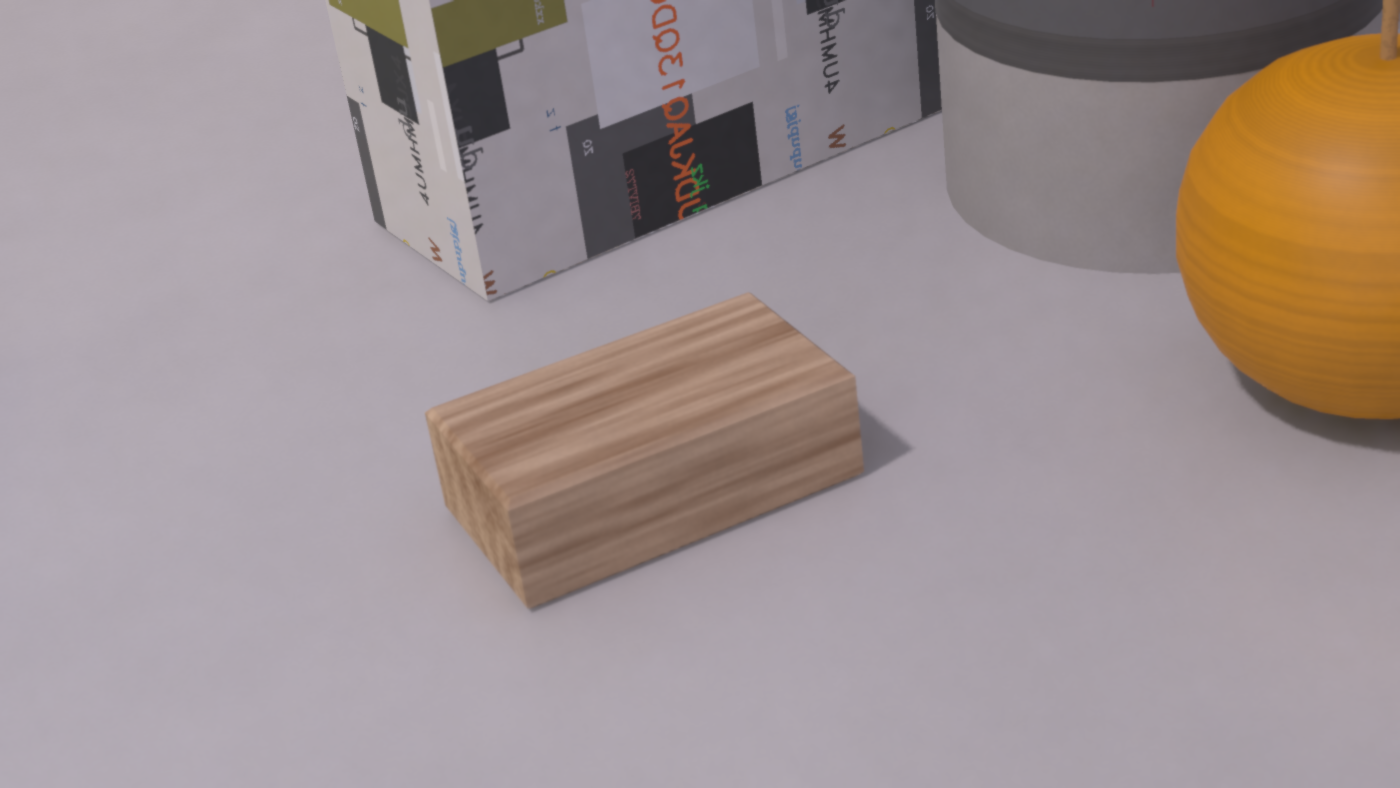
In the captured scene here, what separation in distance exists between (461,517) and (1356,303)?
149 mm

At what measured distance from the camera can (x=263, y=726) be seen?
319 mm

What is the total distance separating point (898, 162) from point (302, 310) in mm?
132

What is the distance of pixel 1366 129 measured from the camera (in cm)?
32.1

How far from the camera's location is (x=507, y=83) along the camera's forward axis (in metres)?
0.407

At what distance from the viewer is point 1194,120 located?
15.19 inches

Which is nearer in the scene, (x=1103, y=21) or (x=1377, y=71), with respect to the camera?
(x=1377, y=71)

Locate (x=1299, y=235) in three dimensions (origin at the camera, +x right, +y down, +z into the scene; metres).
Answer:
(0.092, -0.024, 0.323)

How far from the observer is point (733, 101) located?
17.33 inches

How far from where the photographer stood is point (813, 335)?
399 mm

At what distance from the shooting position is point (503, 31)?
402 mm

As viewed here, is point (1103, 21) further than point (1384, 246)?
Yes

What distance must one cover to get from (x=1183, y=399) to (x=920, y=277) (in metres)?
0.067

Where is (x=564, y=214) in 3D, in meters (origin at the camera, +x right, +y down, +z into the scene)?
(-0.028, -0.036, 0.426)

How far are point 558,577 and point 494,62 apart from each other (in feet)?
0.382

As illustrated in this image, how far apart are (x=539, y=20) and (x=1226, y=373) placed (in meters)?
0.146

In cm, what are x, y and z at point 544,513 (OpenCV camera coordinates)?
(-2.4, 1.9, 32.8)

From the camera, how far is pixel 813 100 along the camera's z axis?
1.485 ft

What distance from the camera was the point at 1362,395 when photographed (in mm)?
334

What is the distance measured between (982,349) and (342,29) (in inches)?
5.87
